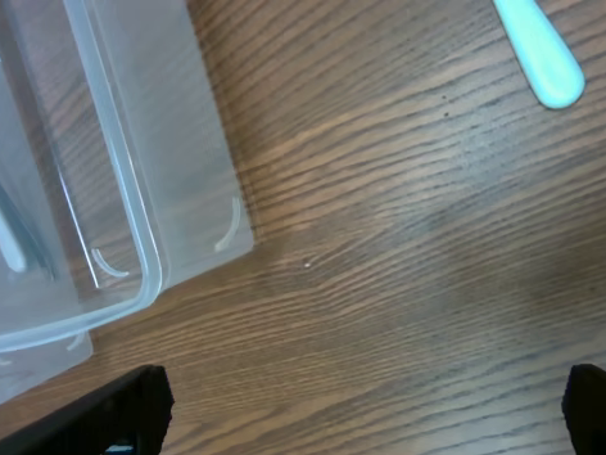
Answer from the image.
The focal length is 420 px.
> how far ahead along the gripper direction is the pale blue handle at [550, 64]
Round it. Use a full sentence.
Along the tool axis, the pale blue handle at [550, 64] sits beyond the tool tip by 14 cm.
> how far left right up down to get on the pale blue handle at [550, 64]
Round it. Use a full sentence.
The gripper is lined up with the pale blue handle at [550, 64] once it moves 9 cm right and 6 cm up.
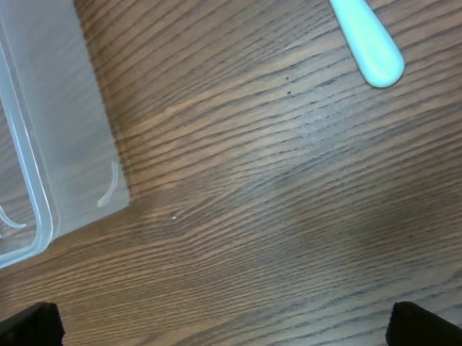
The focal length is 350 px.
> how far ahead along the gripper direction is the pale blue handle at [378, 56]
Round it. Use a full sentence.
Along the tool axis, the pale blue handle at [378, 56] sits beyond the tool tip by 14 cm.
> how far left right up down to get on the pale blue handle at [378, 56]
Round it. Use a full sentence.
The gripper is lined up with the pale blue handle at [378, 56] once it moves 9 cm right and 6 cm up.
